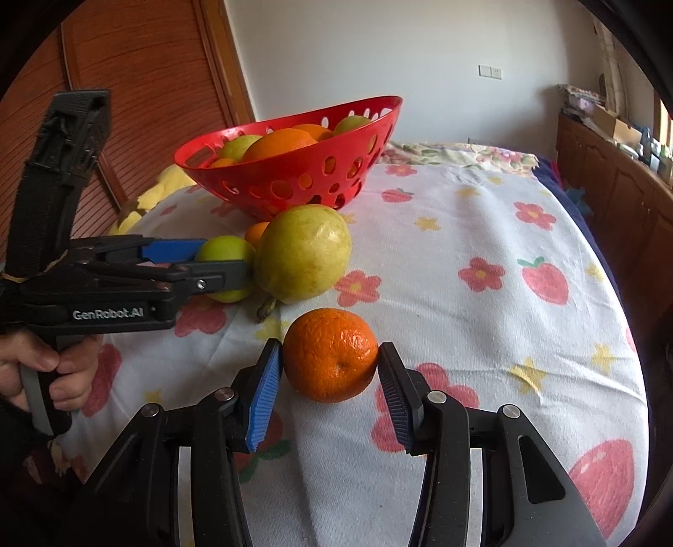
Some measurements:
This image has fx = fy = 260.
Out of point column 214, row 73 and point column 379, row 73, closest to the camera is point column 214, row 73.
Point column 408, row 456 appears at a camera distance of 9.7 cm.
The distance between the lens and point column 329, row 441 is 10.9 cm.
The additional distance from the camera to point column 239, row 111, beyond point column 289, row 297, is 156.3 cm.
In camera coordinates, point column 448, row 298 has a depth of 15.8 cm.
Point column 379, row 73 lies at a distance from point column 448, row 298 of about 195.1 cm.
